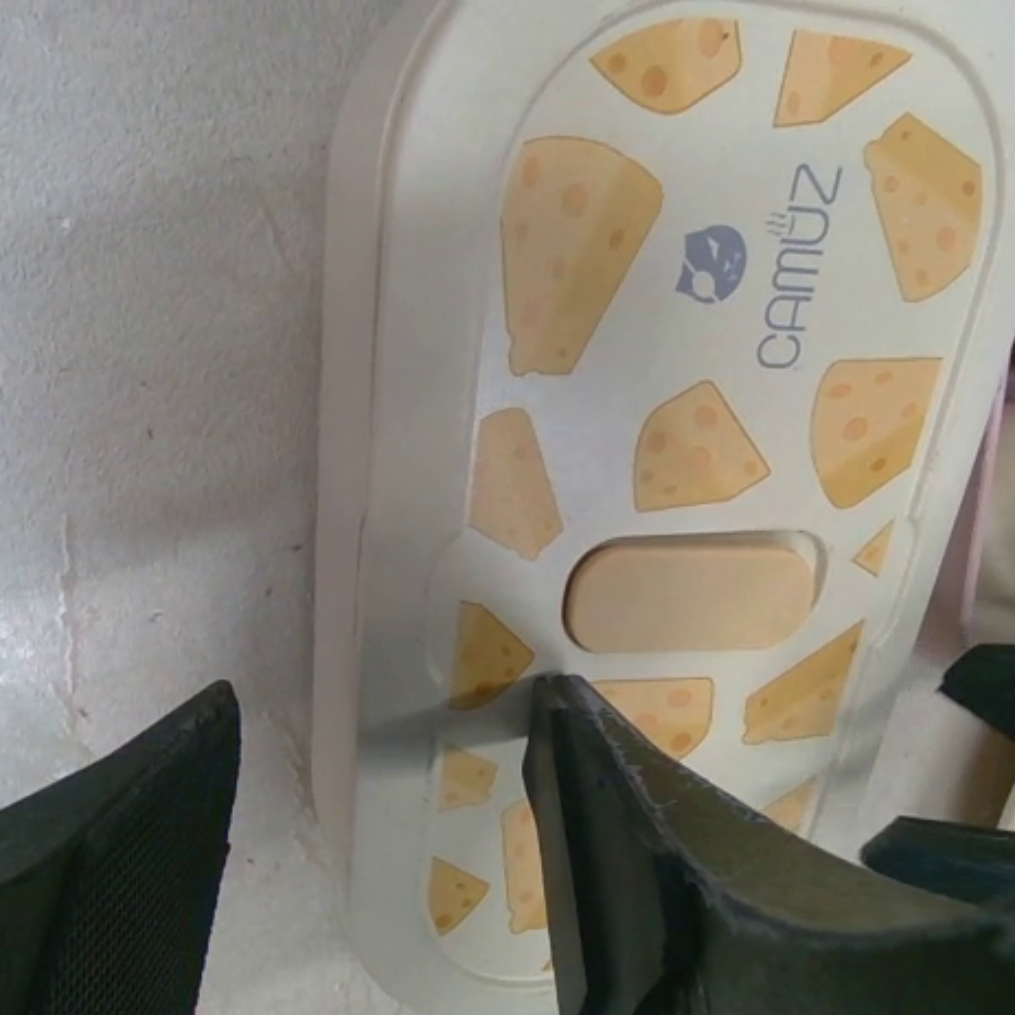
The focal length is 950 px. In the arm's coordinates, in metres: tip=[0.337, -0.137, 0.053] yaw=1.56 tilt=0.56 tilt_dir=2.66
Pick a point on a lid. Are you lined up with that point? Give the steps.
Lid: at (689, 329)
Going straight down, the gripper lands at: (398, 688)
Gap right in the image ≈ 0.038 m
Gap up in the image ≈ 0.055 m
Image right, in the arm's axes = (cos(yaw), sin(yaw)) = (cos(1.56), sin(1.56)) = (0.011, 1.000)
Image up, in the arm's axes = (-sin(yaw), cos(yaw)) = (-1.000, 0.011)
Move = gap right × image right + gap up × image up = 0.038 × (0.011, 1.000) + 0.055 × (-1.000, 0.011) = (-0.055, 0.039) m
New position = tip + move = (0.337, -0.137) + (-0.055, 0.039) = (0.282, -0.098) m
Distance to move = √((-0.055)² + 0.039²) = 0.067 m
Lined up (within 0.02 m)? 0.067 ≥ 0.02, so no
